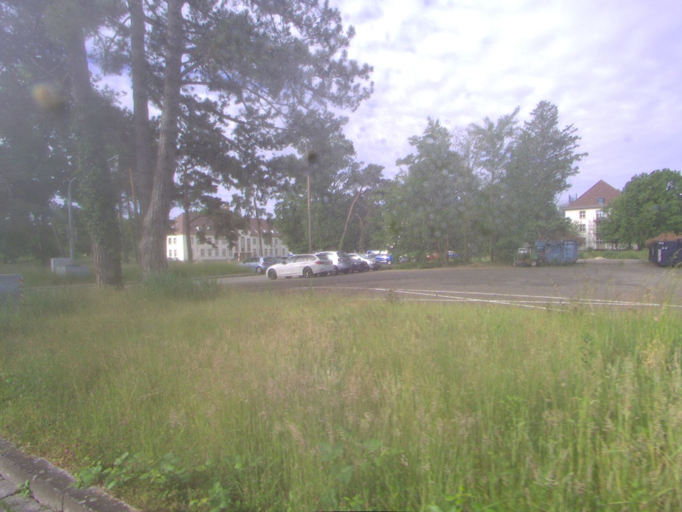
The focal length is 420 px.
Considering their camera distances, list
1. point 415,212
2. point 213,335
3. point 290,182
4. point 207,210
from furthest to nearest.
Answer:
1. point 207,210
2. point 415,212
3. point 290,182
4. point 213,335

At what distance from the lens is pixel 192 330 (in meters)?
6.65

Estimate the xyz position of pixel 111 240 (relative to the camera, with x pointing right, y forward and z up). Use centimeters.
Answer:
(-692, 1303, 45)

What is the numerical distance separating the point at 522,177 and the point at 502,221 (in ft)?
10.3

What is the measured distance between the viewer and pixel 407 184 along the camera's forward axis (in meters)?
29.4

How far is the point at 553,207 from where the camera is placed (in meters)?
26.8

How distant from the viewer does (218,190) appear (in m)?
45.0

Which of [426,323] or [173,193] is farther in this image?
[173,193]

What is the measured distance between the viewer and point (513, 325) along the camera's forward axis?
535 cm

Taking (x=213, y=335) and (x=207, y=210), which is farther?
(x=207, y=210)

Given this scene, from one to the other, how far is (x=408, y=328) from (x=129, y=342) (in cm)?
399

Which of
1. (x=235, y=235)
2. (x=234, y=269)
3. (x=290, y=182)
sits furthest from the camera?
(x=235, y=235)

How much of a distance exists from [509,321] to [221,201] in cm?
4159

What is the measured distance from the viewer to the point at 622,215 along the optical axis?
65.0m

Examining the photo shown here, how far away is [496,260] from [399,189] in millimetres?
8352

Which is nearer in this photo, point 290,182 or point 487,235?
point 290,182

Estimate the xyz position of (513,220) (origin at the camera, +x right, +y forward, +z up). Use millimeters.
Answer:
(11379, 27058, 2240)

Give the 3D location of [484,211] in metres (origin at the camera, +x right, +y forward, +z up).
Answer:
(8.87, 25.44, 2.64)

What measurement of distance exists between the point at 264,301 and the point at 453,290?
20.2 feet

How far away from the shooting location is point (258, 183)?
62.9ft

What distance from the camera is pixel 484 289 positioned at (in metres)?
12.7

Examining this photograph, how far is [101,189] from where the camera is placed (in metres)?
13.0

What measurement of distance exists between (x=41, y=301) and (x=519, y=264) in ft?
85.4
